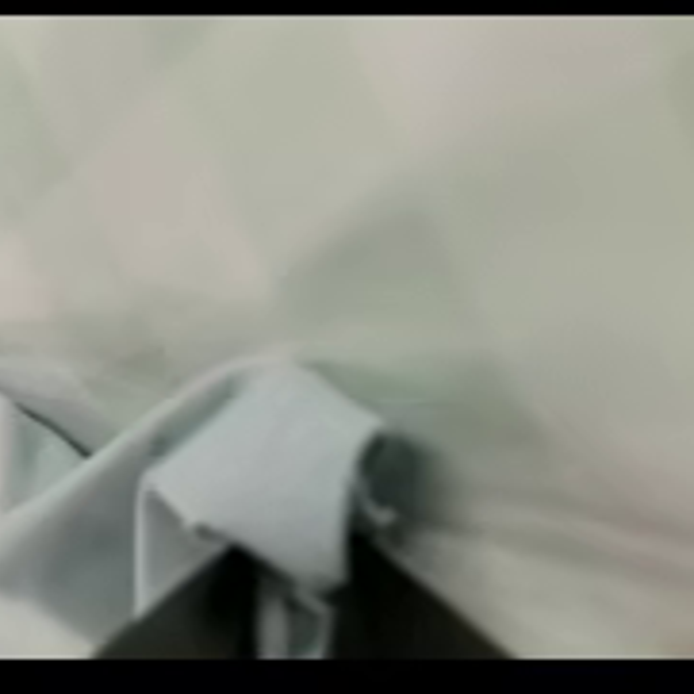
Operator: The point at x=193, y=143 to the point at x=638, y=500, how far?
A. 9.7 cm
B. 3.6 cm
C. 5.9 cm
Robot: A
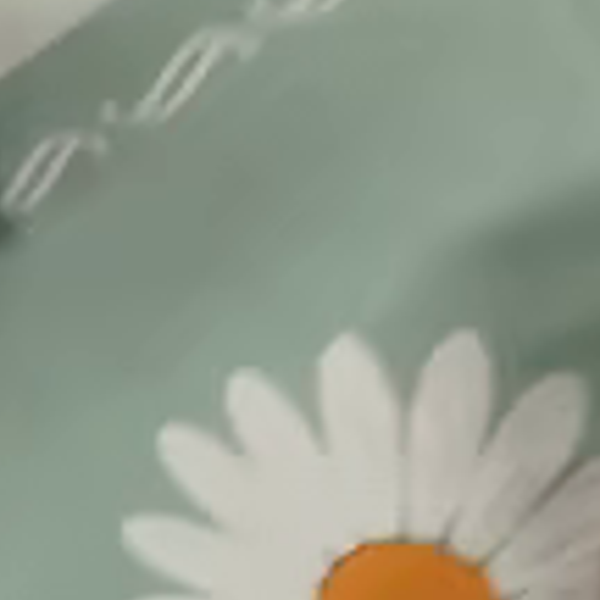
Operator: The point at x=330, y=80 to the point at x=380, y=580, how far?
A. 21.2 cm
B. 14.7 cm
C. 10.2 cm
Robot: C
